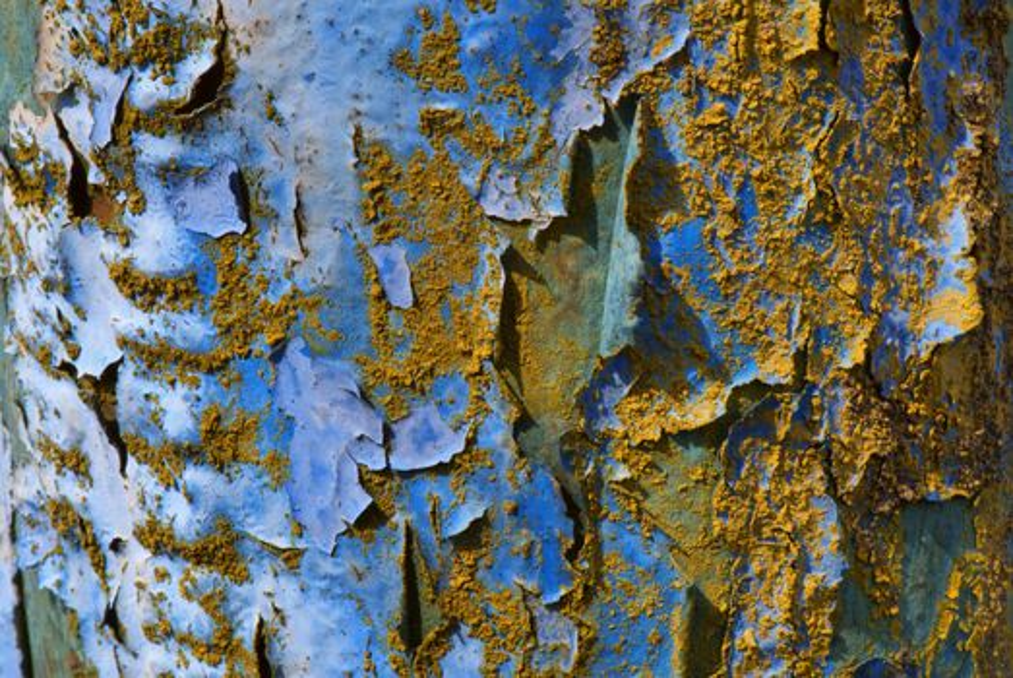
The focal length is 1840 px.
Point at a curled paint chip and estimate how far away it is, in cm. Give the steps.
Location: (326, 442)
Endpoints: (301, 339), (332, 547)
Size in the image = √((332 - 301)² + (547 - 339)²) = 210 px
Actual size ≈ 3.1 cm
Depth = focal length · actual size / size in the image = 1840 · 3.1 / 210 = 27.2 cm
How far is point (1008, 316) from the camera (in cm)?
29.6
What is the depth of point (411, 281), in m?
0.267
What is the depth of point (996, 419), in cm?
29.5
